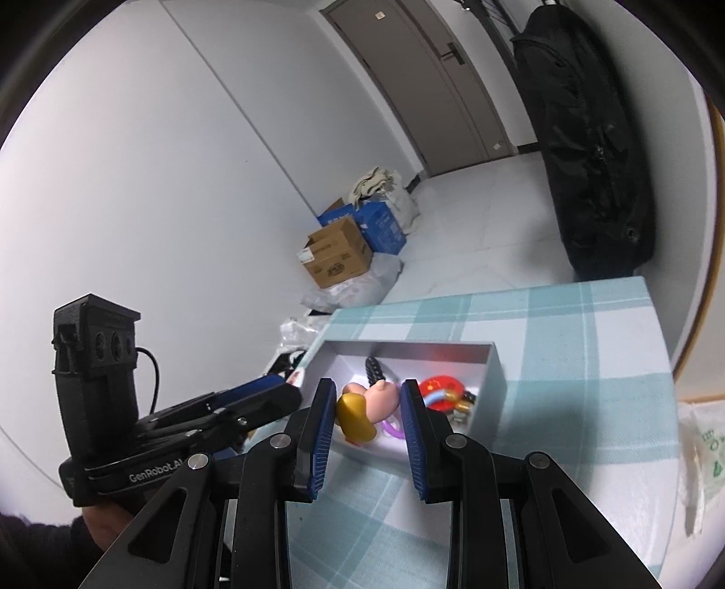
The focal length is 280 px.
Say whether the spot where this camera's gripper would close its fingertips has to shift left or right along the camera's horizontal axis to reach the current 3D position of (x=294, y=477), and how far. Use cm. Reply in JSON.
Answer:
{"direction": "left", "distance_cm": 2.2}

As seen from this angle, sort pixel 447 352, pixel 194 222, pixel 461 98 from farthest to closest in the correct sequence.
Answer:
pixel 461 98 → pixel 194 222 → pixel 447 352

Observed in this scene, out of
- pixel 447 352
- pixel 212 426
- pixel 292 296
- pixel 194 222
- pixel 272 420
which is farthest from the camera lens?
pixel 292 296

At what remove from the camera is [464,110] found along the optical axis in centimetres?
173.0

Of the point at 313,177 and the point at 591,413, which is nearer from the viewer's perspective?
the point at 591,413

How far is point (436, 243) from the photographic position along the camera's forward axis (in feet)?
4.501

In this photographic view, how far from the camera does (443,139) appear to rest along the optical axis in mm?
2021

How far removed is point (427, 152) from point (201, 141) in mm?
1946

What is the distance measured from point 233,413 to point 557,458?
210 mm

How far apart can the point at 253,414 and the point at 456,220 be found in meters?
1.534

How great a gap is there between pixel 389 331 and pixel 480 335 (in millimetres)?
123

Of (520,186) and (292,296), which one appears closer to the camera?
(292,296)

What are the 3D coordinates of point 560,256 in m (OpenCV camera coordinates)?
(0.711, -0.216, 0.846)

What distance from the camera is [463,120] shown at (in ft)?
5.917

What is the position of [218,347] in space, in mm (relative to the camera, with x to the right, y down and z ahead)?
(-595, 130, 986)

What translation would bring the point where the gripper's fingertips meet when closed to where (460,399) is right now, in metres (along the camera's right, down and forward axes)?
(0.069, 0.029, 0.071)

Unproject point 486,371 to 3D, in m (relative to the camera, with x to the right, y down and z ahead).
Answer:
(0.075, 0.036, 0.165)

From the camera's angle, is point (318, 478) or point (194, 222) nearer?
point (318, 478)

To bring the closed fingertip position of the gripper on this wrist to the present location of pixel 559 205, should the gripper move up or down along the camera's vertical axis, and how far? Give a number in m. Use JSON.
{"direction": "up", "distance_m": 0.212}

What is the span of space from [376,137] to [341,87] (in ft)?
1.687

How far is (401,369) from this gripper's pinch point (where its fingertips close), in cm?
13.7

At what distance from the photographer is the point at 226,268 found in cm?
102.1

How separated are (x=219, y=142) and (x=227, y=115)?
0.182 m

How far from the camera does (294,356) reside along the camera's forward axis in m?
1.149

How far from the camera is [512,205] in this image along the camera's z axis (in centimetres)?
127.8

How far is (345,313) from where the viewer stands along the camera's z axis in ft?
1.448

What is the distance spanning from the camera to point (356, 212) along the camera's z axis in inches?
50.60
